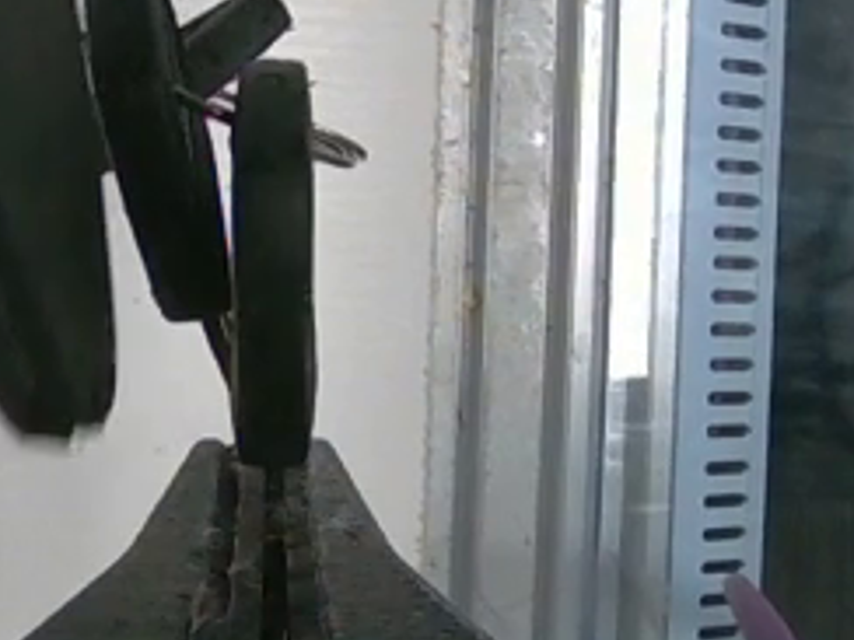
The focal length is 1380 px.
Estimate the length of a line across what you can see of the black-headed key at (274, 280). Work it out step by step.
Physical span ≈ 3.2 cm
Opposite edges: (274, 61), (274, 473)
Span in the image = 473 - 61 = 412 px
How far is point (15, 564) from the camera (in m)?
0.368
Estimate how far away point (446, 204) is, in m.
0.412
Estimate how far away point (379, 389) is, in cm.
40.4
